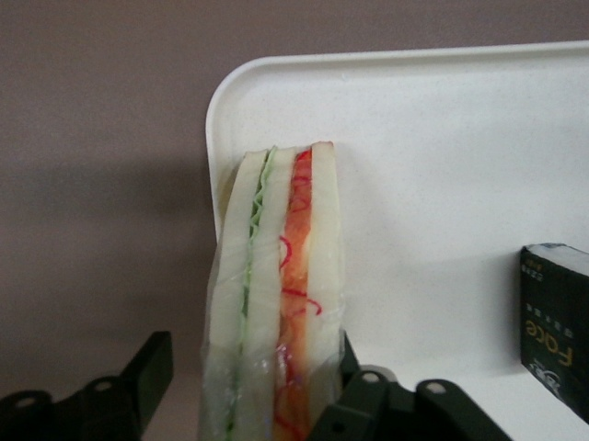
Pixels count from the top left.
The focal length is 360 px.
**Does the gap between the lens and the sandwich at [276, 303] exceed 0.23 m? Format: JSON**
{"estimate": false}

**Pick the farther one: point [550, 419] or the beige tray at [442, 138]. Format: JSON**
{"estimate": "point [550, 419]"}

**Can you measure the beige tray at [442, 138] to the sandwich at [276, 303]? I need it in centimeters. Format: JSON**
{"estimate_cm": 13.1}

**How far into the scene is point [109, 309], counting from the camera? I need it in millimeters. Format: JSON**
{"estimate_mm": 210}

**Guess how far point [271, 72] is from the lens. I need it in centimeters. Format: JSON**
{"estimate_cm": 18.3}

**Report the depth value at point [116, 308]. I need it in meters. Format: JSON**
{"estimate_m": 0.210}

